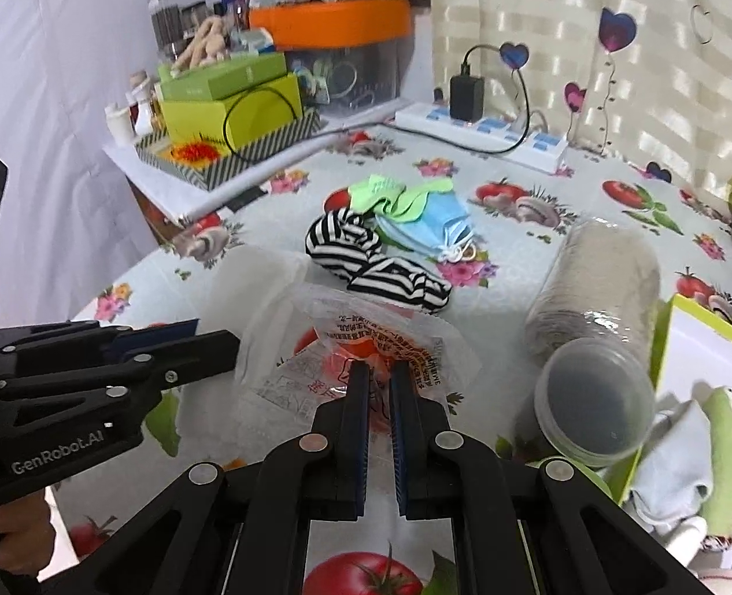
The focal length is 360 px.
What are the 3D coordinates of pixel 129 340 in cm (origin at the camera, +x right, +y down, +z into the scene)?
(-10.5, 2.0, 13.3)

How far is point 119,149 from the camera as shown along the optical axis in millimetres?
681

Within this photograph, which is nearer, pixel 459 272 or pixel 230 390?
pixel 230 390

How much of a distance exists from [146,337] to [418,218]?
9.23 inches

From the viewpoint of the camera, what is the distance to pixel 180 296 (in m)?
0.300

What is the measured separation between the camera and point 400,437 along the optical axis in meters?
0.083

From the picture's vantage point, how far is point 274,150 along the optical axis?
1.589ft

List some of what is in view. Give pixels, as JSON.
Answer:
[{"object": "crinkled clear plastic bag", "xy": [377, 340]}]

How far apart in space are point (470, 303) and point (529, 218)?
13.9 cm

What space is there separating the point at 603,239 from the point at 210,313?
0.254 metres

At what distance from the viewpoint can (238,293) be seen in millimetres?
165

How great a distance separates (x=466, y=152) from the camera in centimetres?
43.9

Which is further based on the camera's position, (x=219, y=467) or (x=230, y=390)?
(x=230, y=390)

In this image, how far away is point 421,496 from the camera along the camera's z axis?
6.8 cm

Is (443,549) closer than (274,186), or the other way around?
(443,549)

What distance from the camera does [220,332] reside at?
0.486 feet

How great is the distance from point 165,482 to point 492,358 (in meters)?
0.239

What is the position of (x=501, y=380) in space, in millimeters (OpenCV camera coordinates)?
(90, 56, 220)
